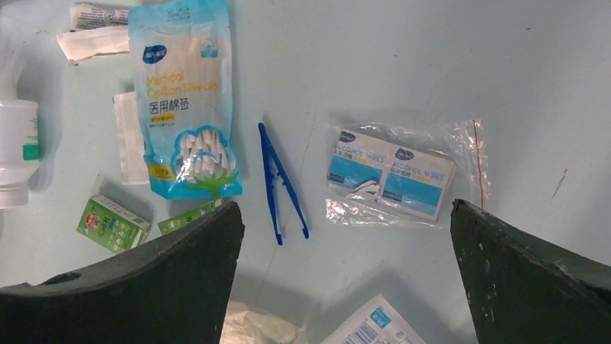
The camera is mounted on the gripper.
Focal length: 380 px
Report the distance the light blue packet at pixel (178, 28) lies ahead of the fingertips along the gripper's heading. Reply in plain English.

Approximately 22.1 centimetres.

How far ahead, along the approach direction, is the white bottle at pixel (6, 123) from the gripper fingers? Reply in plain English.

The white bottle is 15.6 centimetres ahead.

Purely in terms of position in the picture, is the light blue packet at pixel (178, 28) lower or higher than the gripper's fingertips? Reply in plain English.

The light blue packet at pixel (178, 28) is higher in the picture.

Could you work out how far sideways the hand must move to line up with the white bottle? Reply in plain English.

Approximately 30.4 centimetres left.

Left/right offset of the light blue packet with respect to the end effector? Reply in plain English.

About 14.9 centimetres left.

